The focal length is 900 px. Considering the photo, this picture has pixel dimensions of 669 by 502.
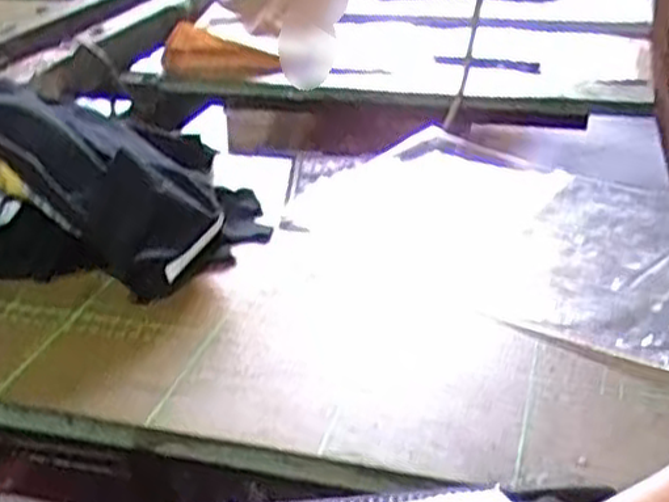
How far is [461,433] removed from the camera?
500 millimetres

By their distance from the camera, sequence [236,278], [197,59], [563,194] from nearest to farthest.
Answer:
[236,278] → [563,194] → [197,59]

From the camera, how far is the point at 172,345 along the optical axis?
1.952 ft

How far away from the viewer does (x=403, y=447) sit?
48.6cm

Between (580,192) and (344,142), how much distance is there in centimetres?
57.7

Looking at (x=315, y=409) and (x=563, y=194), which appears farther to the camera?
(x=563, y=194)

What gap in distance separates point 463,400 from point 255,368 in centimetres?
13.4

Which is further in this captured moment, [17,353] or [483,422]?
[17,353]

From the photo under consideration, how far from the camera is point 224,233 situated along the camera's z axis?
728 millimetres

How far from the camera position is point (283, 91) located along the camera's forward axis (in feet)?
4.245

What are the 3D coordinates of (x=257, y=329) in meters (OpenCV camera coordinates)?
(-0.052, 0.054, 0.611)

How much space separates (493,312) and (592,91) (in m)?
0.610

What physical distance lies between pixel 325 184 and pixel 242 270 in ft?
0.602

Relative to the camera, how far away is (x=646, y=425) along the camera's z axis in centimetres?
50.4

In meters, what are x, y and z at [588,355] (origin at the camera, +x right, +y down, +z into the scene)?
(0.158, 0.065, 0.561)

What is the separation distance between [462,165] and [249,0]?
105.8 cm

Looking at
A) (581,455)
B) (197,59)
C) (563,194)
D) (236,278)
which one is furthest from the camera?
(197,59)

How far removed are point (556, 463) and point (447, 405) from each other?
2.78 inches

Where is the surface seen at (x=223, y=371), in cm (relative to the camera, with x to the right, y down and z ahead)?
(-7.0, 7.6, 56.1)

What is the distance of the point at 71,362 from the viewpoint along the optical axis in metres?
0.579

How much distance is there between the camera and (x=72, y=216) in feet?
2.181

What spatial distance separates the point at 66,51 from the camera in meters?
1.222
